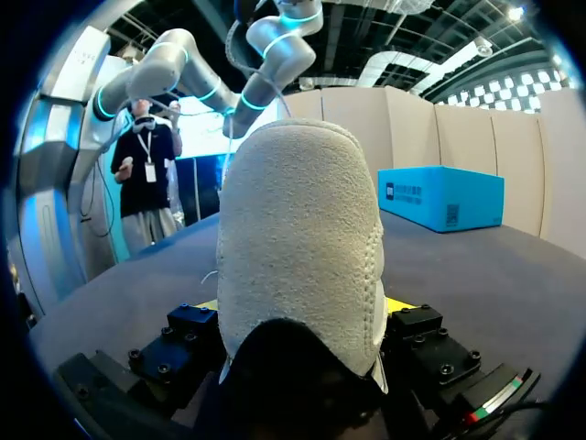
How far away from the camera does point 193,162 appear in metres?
1.563

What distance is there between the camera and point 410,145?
1.633 metres

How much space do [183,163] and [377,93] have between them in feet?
6.946

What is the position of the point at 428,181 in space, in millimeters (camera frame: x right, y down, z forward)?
(277, -99, 367)

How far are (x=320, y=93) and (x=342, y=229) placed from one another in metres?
2.128

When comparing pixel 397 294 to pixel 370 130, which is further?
pixel 370 130

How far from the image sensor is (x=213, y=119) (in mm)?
1488

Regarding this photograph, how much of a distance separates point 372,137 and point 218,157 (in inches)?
61.91

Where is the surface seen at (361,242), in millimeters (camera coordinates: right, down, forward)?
(18, 6, 62)

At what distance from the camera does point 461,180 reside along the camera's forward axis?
312mm

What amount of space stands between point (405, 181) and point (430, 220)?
15.0cm

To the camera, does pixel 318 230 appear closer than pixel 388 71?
Yes

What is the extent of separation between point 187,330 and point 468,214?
0.513 m

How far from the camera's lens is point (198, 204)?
1707 mm

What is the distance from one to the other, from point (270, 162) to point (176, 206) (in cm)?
263.2

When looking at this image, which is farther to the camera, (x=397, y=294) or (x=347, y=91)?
(x=347, y=91)

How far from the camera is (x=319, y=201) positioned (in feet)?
0.201

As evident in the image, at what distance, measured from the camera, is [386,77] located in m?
4.087

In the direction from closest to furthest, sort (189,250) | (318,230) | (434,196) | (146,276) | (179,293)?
1. (318,230)
2. (179,293)
3. (146,276)
4. (189,250)
5. (434,196)

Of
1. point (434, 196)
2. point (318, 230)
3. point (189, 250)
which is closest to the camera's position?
point (318, 230)

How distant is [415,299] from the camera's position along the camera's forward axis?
6.05 inches

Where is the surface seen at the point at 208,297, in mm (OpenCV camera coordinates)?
(-101, 74, 171)

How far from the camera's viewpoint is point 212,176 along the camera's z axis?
6.137 ft
